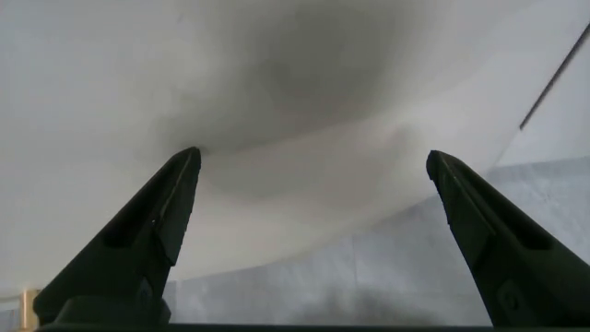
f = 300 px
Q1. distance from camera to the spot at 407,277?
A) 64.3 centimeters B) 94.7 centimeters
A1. A) 64.3 centimeters

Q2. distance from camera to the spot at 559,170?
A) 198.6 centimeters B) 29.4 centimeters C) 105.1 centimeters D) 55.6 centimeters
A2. D) 55.6 centimeters

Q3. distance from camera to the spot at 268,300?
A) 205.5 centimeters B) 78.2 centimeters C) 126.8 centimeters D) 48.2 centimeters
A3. B) 78.2 centimeters

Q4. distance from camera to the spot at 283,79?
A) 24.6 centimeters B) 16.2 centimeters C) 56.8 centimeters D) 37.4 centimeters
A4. B) 16.2 centimeters

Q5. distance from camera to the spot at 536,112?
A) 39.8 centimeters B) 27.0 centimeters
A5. B) 27.0 centimeters

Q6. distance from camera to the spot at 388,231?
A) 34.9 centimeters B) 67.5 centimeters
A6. B) 67.5 centimeters

